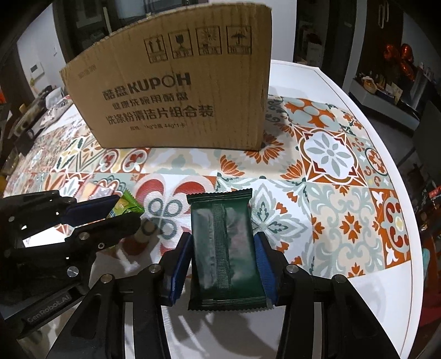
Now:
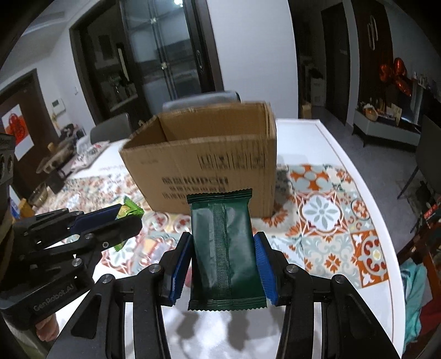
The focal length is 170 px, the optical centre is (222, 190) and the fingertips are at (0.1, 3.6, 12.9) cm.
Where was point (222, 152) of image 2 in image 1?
[181, 27]
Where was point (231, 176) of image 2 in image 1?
[196, 69]
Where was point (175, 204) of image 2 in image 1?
[125, 134]
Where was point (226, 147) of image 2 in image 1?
[187, 18]
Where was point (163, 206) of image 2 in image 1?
[112, 140]
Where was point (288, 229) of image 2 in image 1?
[285, 168]
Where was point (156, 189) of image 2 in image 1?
[99, 113]
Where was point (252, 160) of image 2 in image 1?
[230, 38]
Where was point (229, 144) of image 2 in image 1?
[191, 11]
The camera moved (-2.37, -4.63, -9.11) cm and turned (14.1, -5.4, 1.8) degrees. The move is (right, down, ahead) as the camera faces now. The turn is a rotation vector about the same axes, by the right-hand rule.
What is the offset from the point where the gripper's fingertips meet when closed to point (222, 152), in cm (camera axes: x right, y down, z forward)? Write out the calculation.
Same point in image 1: (181, 27)
Lens distortion: too large to triangulate
Estimated depth ≈ 19.6 cm
Right of the camera = (x - centre x) × depth / focal length = (222 - 222) × 19.6 / 170 = 0.0 cm
Down from the camera = (y - centre y) × depth / focal length = (152 - 190) × 19.6 / 170 = -4.4 cm
Offset = (right, down, depth) - fingertips = (0.0, -4.4, 19.6) - (0.1, 3.6, 12.9) = (-0.1, -8.0, 6.7) cm
Between the fingers? no
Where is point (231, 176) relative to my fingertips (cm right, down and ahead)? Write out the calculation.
Same point in image 1: (196, 69)
Lens distortion: too large to triangulate
Estimated depth ≈ 22.0 cm
Right of the camera = (x - centre x) × depth / focal length = (231 - 222) × 22.0 / 170 = 1.2 cm
Down from the camera = (y - centre y) × depth / focal length = (176 - 190) × 22.0 / 170 = -1.8 cm
Offset = (right, down, depth) - fingertips = (1.2, -1.8, 22.0) - (0.1, 3.6, 12.9) = (1.1, -5.4, 9.1) cm
Between the fingers? no
